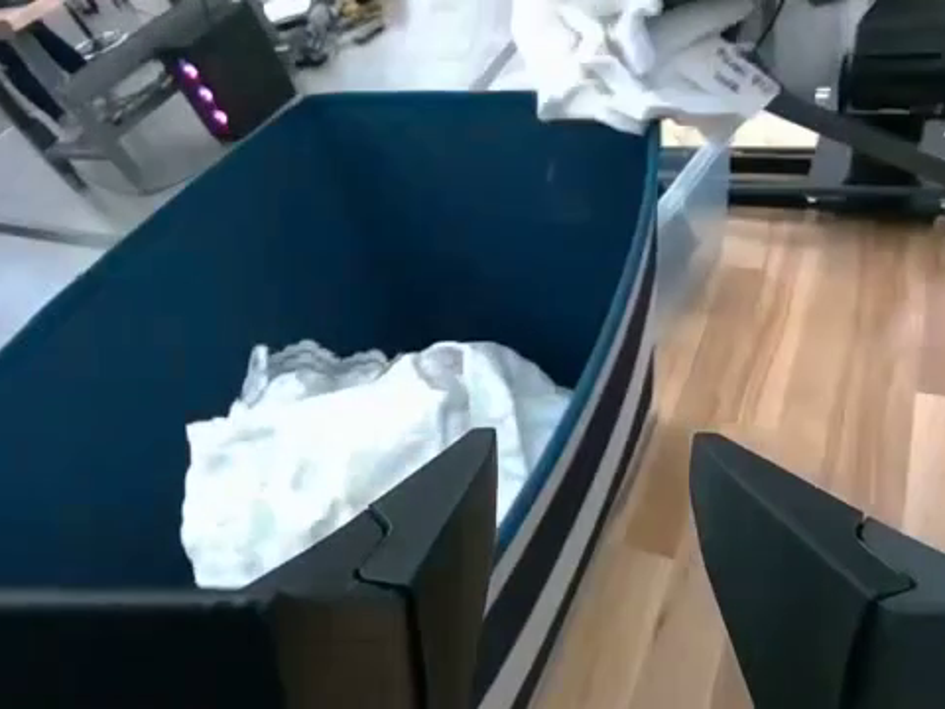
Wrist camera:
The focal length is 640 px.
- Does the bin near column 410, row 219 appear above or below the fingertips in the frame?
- Above.
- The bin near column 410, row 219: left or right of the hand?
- Left.
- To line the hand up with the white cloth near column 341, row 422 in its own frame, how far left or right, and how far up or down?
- 4.6 inches left, 3.7 inches down.
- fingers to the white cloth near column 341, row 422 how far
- 10.3 inches.
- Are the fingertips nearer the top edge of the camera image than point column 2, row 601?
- Yes.
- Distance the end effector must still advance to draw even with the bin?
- 14.5 inches.
